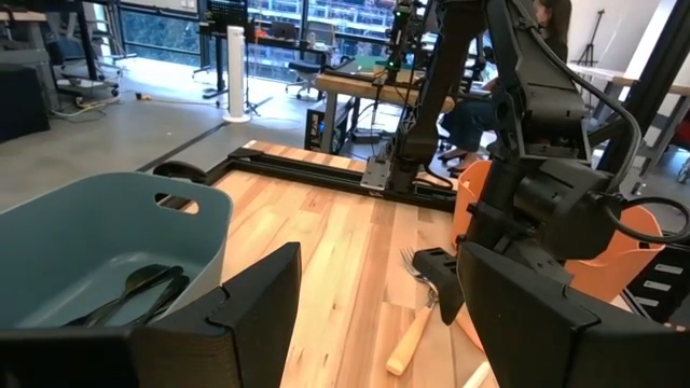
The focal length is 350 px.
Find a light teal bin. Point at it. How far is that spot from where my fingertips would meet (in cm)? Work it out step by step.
Where the fingertips would meet: pixel (380, 258), depth ≈ 11.0 cm
Light teal bin: pixel (94, 231), depth ≈ 41.3 cm
Forward = object depth - fingertip depth = 41.3 - 11.0 = 30.3 cm
Right of the fingertips ≈ -31.4 cm
Down from the fingertips ≈ 2.1 cm
Distance = √(forward² + right² + down²) = √(30.3² + (-31.4)² + 2.1²) = 43.7 cm
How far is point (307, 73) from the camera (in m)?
4.39
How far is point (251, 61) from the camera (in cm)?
448.0
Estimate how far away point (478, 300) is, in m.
0.09
